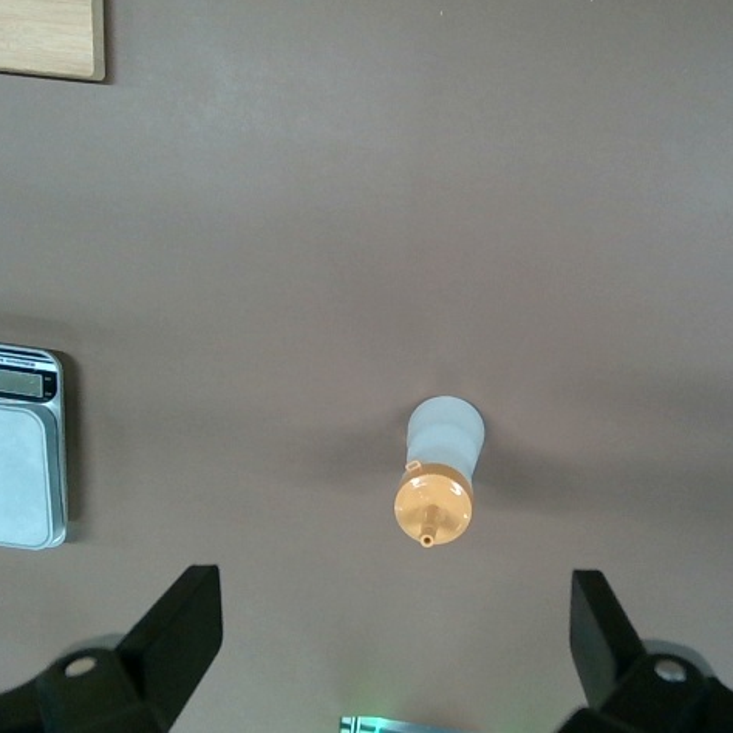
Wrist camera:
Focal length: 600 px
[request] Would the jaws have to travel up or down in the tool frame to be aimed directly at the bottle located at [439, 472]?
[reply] down
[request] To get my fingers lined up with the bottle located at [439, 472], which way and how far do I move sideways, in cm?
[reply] 1.3 centimeters to the right
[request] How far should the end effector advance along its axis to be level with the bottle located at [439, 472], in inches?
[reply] 9.7 inches
